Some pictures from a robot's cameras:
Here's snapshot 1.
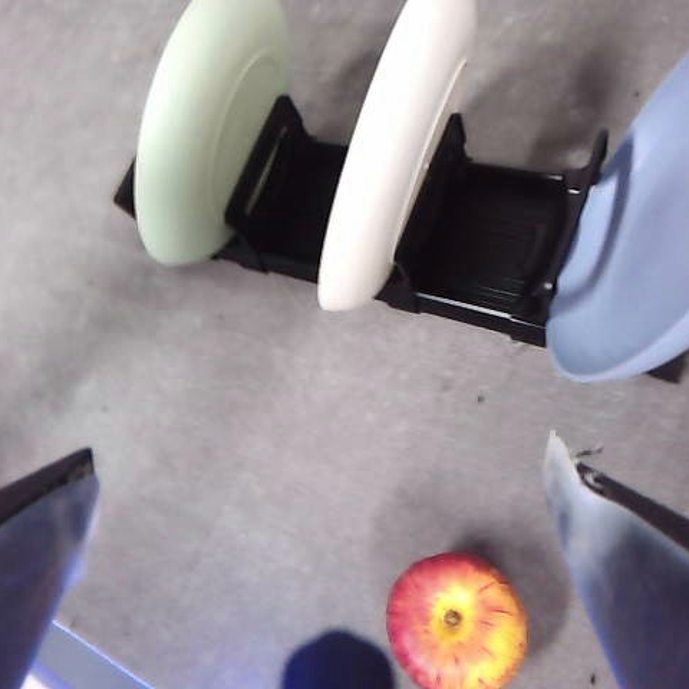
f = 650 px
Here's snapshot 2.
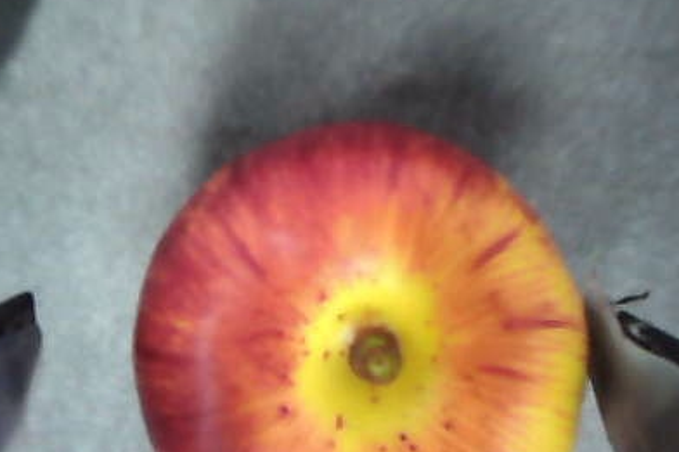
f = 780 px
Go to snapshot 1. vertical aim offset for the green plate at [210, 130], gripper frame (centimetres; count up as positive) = 5.0
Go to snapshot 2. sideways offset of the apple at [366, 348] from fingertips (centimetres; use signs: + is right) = 0.7
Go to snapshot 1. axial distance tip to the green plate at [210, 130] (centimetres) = 31.2
